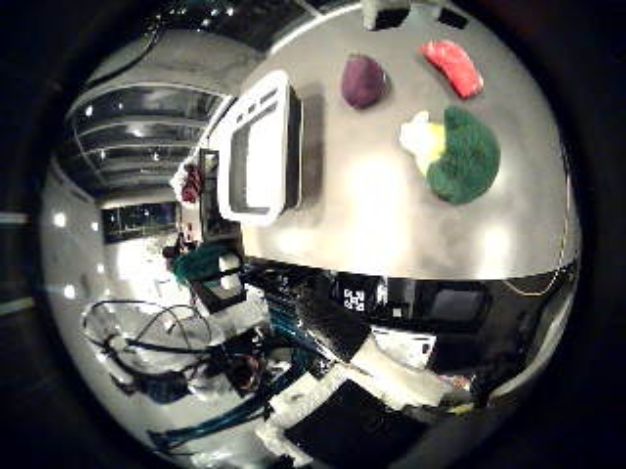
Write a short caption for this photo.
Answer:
Fisheye view of a robot workspace
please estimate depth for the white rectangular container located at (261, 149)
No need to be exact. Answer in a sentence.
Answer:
The camera is 43 centimeters from the white rectangular container located at (261, 149).
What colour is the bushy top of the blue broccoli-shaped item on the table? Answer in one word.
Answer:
Green
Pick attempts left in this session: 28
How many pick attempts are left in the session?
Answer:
28 pick attempts
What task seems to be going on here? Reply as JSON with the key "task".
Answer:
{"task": "picking up soft toy-like items from a table, perhaps to put them in a bin"}
